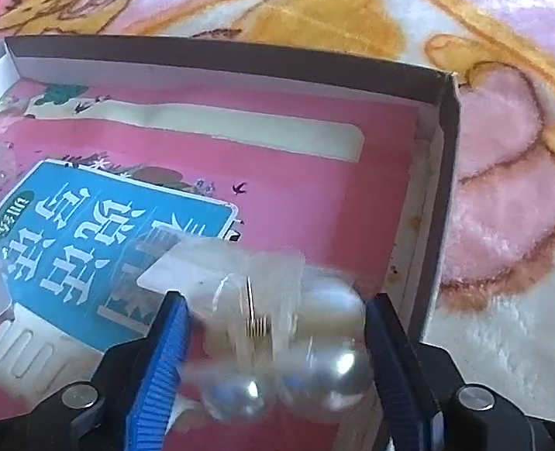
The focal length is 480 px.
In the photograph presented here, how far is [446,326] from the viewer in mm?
163

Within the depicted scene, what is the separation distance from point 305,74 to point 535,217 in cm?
13.0

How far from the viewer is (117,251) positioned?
192 mm

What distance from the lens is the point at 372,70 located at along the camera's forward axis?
21.5 centimetres

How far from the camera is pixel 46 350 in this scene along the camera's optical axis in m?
0.126

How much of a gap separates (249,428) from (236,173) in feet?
0.389

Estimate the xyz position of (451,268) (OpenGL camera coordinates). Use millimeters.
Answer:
(69, -18, -179)

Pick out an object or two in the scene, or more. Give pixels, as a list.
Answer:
- box (438, 175)
- blurred pearl clip (280, 345)

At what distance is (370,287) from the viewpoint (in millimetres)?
177

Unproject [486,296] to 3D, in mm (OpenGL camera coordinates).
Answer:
(79, -28, -169)

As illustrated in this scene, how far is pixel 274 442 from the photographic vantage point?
0.142m

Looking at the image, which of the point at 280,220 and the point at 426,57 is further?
the point at 426,57

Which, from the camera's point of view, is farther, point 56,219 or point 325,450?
point 56,219

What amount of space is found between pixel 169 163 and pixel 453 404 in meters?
0.186

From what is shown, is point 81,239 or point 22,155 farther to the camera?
point 22,155

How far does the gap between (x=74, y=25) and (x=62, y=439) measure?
38.9 centimetres

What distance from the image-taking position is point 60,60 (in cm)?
28.2

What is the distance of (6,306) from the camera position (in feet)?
0.528
